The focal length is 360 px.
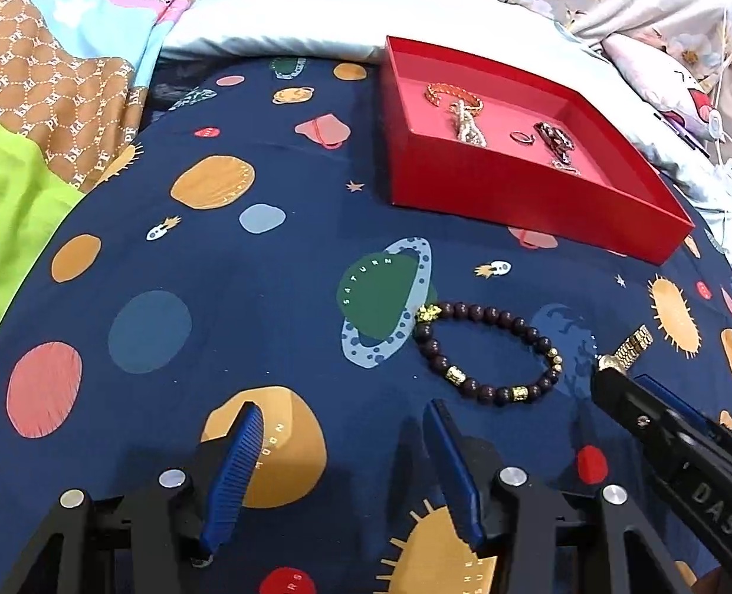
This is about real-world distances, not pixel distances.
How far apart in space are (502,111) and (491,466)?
0.367 meters

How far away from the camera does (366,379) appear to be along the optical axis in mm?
143

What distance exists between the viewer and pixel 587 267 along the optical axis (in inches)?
8.02

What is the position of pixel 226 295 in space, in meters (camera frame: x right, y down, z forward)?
(-0.062, -0.001, 0.155)

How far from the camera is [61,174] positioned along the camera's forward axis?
0.210 meters

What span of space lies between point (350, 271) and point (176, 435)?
0.106 m

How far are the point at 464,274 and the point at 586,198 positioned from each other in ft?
0.319

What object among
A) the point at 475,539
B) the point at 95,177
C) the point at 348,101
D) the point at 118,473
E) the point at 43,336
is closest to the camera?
the point at 475,539

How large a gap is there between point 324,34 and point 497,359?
1.207 feet

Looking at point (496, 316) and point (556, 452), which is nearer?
point (556, 452)

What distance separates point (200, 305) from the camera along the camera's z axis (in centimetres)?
14.9

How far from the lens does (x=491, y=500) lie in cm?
7.0

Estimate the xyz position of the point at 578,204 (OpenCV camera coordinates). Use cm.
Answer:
(13.1, -5.8, 19.0)

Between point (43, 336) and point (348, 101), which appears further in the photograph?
point (348, 101)

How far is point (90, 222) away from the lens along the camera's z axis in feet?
0.553

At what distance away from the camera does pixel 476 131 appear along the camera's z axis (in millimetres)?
266

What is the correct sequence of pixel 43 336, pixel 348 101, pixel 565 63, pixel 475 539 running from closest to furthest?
pixel 475 539 → pixel 43 336 → pixel 348 101 → pixel 565 63

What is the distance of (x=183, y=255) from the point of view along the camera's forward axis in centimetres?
16.4

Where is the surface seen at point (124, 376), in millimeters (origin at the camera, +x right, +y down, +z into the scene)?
(-99, 32, 123)

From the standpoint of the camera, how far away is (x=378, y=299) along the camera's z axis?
165 mm

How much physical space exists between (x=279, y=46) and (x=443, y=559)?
0.439m

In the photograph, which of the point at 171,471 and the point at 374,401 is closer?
the point at 171,471

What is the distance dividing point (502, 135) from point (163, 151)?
0.285 m
